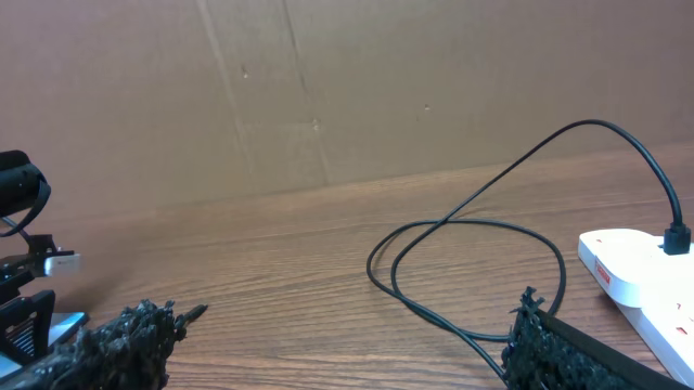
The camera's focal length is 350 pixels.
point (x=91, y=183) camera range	75.5cm.
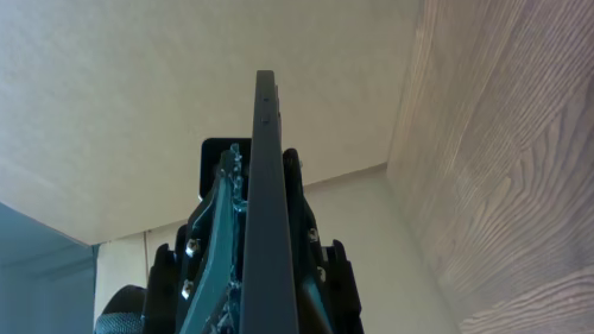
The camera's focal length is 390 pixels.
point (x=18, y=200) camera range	67.1cm.
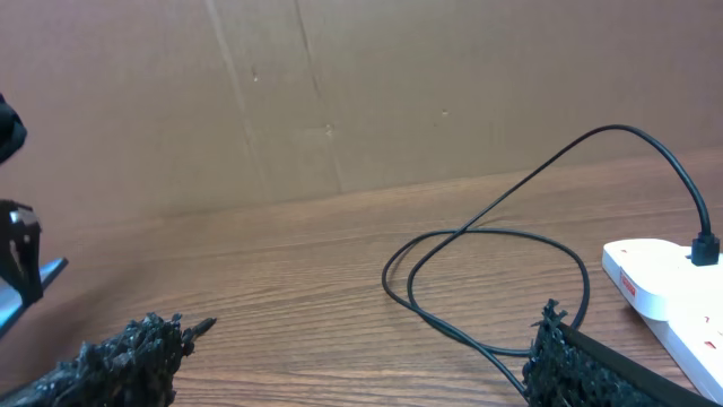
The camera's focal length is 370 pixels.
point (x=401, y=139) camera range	60.2cm.
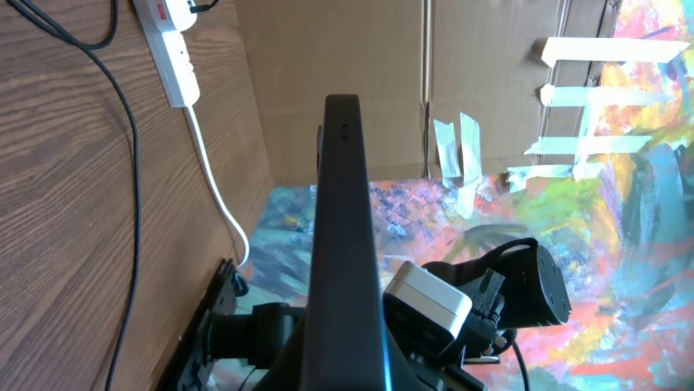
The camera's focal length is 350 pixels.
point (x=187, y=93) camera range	51.1cm.
